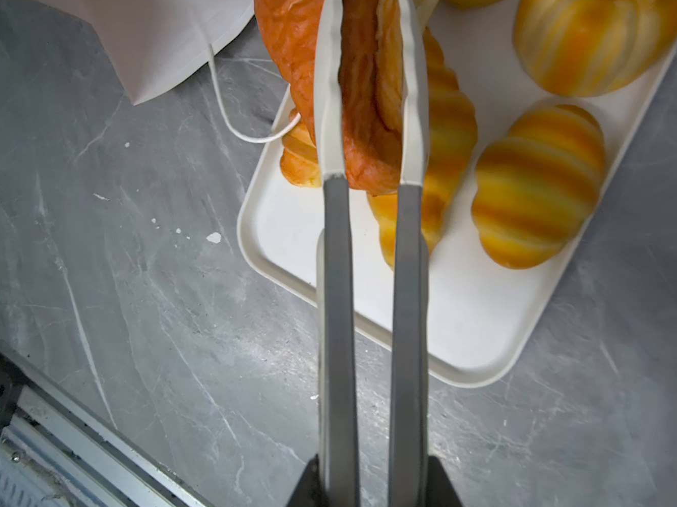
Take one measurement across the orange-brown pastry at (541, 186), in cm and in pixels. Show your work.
Real size ≈ 6.4 cm
Edges: (495, 141), (581, 226)
Apparent size = √((581 - 495)² + (226 - 141)²) = 121 px
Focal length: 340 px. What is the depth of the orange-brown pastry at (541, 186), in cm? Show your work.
Distance = focal length · real size / apparent size = 340 · 6.4 / 121 = 18.0 cm
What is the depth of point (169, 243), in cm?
29.5
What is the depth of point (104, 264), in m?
0.313
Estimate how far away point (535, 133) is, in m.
0.184
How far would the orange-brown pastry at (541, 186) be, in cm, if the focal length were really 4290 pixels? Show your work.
Distance = focal length · real size / apparent size = 4290 · 6.4 / 121 = 226.9 cm
